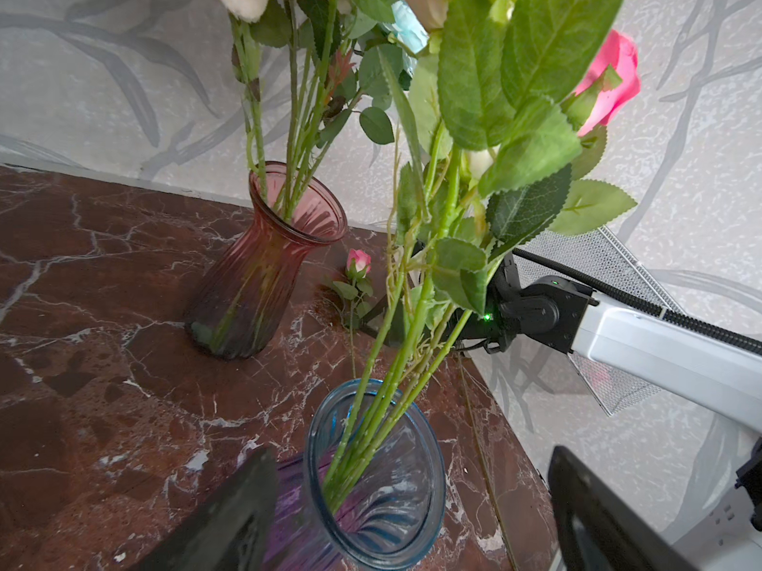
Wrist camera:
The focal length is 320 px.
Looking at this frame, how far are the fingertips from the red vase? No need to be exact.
Roughly 13 inches.

